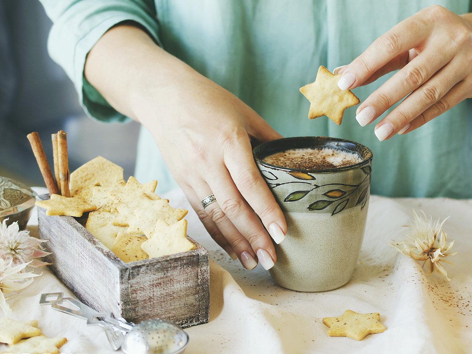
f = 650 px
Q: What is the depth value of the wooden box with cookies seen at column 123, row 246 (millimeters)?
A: around 457 millimeters
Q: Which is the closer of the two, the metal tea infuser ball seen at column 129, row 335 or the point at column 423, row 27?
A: the metal tea infuser ball seen at column 129, row 335
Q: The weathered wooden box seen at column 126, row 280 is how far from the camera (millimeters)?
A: around 417 millimeters
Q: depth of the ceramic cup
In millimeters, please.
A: around 474 millimeters
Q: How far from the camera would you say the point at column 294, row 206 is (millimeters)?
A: around 473 millimeters
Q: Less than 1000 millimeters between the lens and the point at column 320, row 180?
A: yes
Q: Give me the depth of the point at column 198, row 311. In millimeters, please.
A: around 451 millimeters
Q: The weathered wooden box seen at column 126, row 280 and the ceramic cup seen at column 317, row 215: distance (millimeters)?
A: around 142 millimeters
